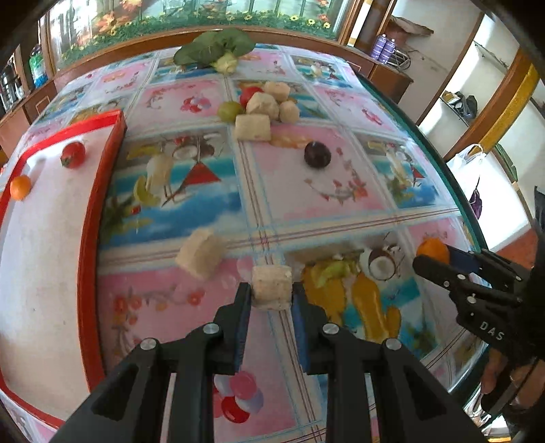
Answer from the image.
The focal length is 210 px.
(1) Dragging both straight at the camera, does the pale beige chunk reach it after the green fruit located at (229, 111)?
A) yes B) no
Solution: B
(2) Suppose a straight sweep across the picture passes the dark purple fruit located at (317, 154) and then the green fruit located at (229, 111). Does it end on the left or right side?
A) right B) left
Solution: B
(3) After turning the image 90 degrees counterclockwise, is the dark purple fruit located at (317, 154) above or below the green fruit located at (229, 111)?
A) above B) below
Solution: A
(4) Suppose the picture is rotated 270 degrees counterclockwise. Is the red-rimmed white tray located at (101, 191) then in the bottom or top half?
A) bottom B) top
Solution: B
